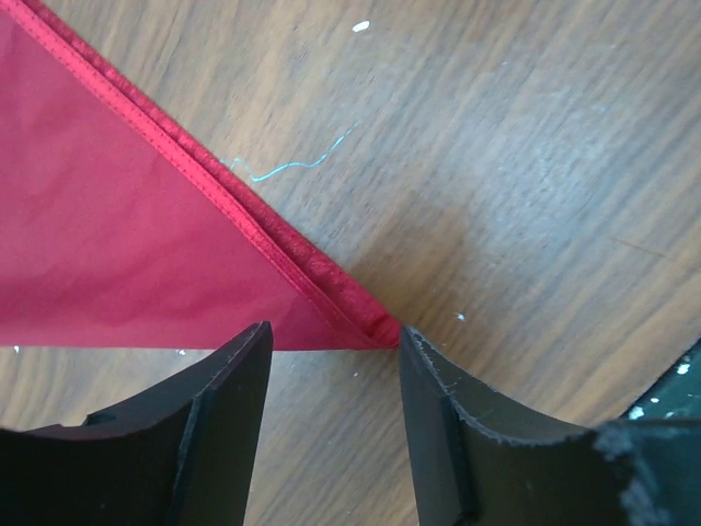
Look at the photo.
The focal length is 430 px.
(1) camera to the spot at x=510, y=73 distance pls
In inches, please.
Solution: 5.7 in from the camera.
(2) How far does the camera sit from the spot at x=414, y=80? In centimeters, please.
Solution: It's roughly 15.1 cm from the lens.
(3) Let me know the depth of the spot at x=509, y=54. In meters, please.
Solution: Depth: 0.144 m.
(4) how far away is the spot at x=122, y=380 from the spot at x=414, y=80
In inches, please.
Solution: Somewhere around 7.2 in.
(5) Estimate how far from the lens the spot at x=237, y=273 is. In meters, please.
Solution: Approximately 0.174 m.
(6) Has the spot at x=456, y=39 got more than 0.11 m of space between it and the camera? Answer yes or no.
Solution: Yes
